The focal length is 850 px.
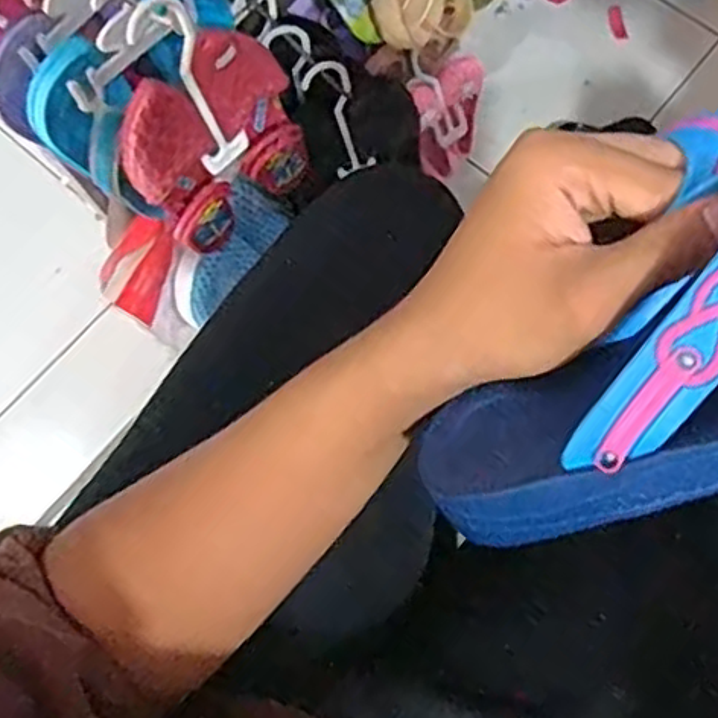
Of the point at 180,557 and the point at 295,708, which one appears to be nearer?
the point at 180,557

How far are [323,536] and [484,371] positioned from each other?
12.1cm

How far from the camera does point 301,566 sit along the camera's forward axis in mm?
391

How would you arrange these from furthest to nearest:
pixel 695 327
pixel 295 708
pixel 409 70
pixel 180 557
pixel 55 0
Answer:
pixel 409 70 → pixel 55 0 → pixel 295 708 → pixel 180 557 → pixel 695 327

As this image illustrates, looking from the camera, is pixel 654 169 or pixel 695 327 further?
pixel 654 169

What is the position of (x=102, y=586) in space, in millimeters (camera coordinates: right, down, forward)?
(-113, 100, 389)

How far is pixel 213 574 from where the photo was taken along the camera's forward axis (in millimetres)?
373

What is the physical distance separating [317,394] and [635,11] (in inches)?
44.51

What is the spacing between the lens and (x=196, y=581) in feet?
1.229

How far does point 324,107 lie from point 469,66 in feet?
0.591

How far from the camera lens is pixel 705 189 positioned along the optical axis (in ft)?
0.904

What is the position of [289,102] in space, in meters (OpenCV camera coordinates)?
(-0.069, -0.257, 0.838)

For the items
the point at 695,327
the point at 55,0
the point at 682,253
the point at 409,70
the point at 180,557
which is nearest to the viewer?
the point at 695,327

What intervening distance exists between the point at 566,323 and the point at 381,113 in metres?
0.610

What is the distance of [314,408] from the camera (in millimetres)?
338

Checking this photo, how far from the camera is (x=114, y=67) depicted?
592 millimetres

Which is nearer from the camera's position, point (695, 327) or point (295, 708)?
point (695, 327)

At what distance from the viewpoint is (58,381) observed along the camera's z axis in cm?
114.2

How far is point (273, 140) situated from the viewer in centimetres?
70.1

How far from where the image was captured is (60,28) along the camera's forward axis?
0.590 m

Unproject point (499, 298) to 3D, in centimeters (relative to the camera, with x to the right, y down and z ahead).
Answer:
(4.9, -2.1, 28.8)

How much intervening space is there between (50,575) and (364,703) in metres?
0.173

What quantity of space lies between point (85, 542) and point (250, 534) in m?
0.084
